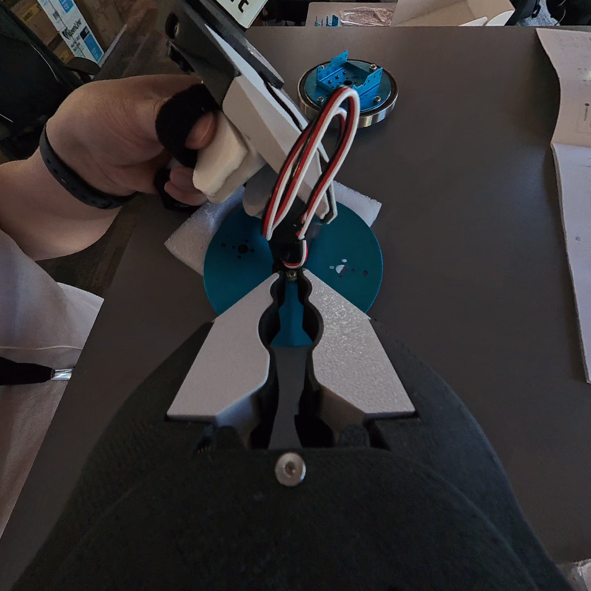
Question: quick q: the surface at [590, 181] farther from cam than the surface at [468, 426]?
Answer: yes

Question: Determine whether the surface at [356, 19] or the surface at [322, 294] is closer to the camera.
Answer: the surface at [322, 294]

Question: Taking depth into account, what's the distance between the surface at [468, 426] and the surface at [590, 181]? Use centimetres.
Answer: around 26.9 centimeters

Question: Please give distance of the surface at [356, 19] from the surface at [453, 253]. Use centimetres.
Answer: around 172.9 centimeters

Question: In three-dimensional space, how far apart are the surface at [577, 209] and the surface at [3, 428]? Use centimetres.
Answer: around 44.6 centimeters

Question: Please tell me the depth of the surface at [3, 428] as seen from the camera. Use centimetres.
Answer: around 17.1 centimeters

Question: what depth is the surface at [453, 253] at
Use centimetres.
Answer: around 18.3 centimeters

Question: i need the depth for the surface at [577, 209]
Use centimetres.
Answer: around 19.3 centimeters

